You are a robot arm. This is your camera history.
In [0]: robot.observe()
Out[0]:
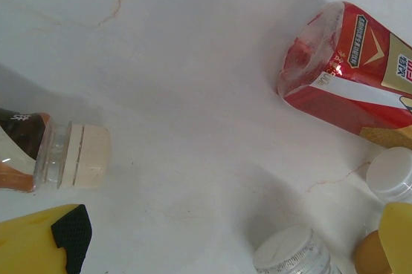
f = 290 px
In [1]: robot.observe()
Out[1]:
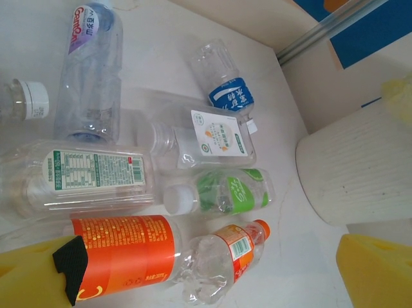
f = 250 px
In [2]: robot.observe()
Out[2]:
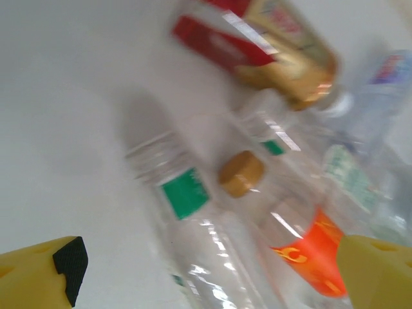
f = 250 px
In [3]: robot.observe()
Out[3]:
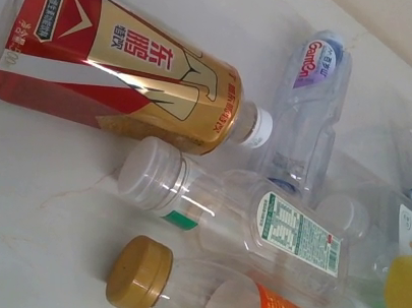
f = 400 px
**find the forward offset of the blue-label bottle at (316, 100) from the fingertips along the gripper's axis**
23 cm

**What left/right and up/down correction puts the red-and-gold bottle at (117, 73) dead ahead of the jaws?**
3 cm to the left, then 1 cm up

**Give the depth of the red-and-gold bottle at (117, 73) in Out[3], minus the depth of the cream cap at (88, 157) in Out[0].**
7 cm

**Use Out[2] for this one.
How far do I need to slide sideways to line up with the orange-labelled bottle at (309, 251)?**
8 cm to the right

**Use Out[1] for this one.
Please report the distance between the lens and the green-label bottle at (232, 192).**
30 cm

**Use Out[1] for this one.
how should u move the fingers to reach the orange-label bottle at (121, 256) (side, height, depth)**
6 cm to the left, then 7 cm down, then 6 cm forward

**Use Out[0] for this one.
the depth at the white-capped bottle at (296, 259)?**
15 cm

